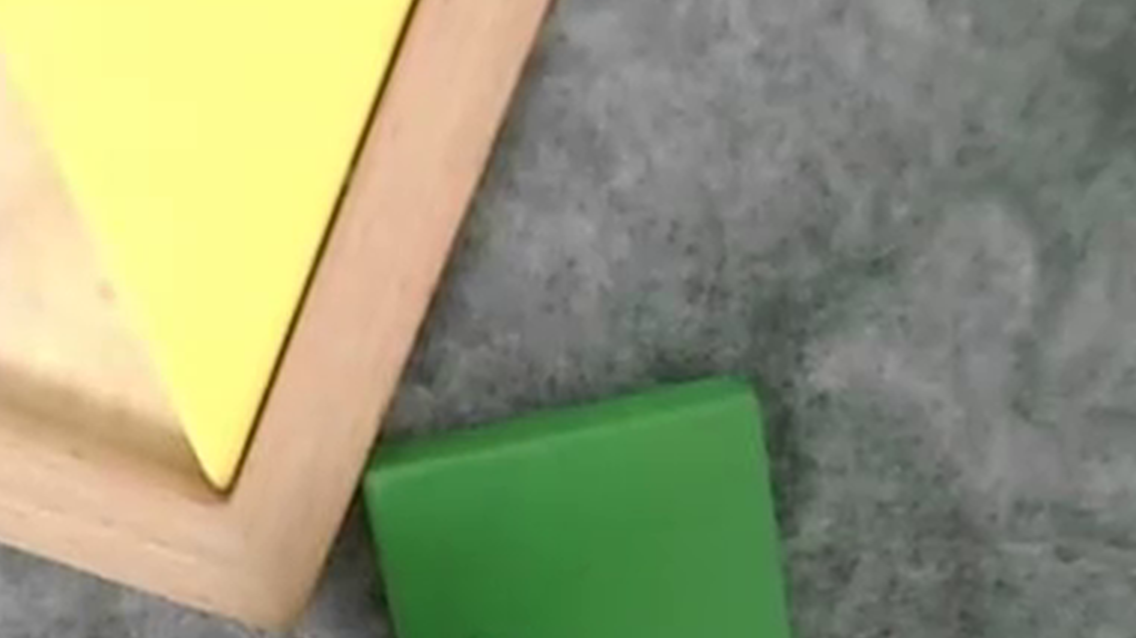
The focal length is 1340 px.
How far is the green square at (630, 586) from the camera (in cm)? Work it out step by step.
Physical span: about 3.6 cm
Opposite edges: (394, 633), (783, 556)
Span in pixels = sqrt((783 - 394)^2 + (633 - 556)^2) = 397 px
Distance from the camera = focal length * physical span / span in pixels = 1340 * 3.6 / 397 = 12.2 cm
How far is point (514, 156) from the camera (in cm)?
12.3
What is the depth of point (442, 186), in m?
0.11
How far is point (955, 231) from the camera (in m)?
0.13
